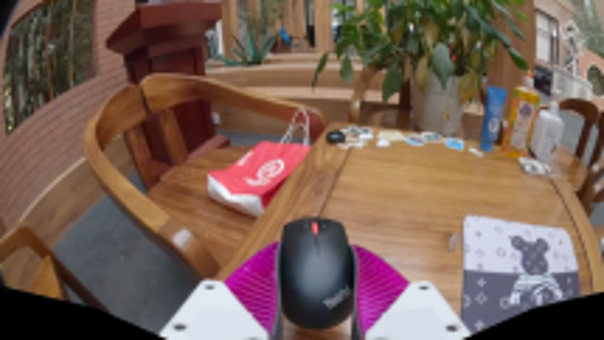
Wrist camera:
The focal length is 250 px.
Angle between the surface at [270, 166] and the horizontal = 19 degrees
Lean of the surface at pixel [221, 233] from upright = 88 degrees
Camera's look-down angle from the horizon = 32 degrees
